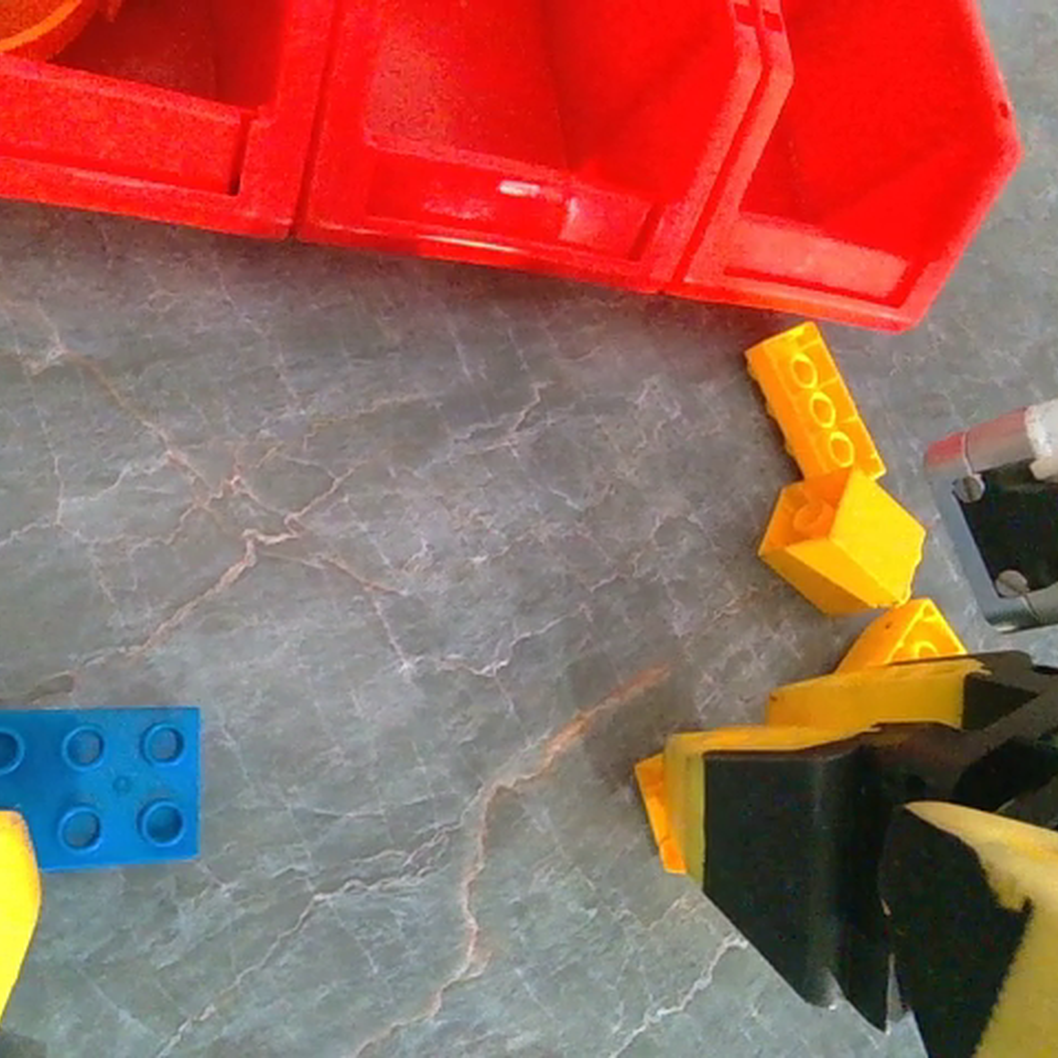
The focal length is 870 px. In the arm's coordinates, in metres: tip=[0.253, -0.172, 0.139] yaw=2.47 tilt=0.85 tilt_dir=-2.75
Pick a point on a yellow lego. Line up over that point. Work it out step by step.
Yellow lego: pixel (792, 369)
Going straight down, the gripper lands at: (212, 812)
Error right in the picture ≈ 0.201 m
Error up in the picture ≈ 0.148 m
Picture right, in the arm's axes = (cos(yaw), sin(yaw)) = (cos(2.47), sin(2.47)) = (-0.783, 0.622)
Picture up, in the arm's axes = (-sin(yaw), cos(yaw)) = (-0.622, -0.783)
Move = error right · picture right + error up · picture up = 0.201 · (-0.783, 0.622) + 0.148 · (-0.622, -0.783) = (-0.249, 0.009) m
Goal = tip + move = (0.253, -0.172) + (-0.249, 0.009) = (0.004, -0.163) m
Distance to move = √((-0.249)² + 0.009²) = 0.249 m
Lined up already (within 0.02 m)? 0.249 ≥ 0.02, so no
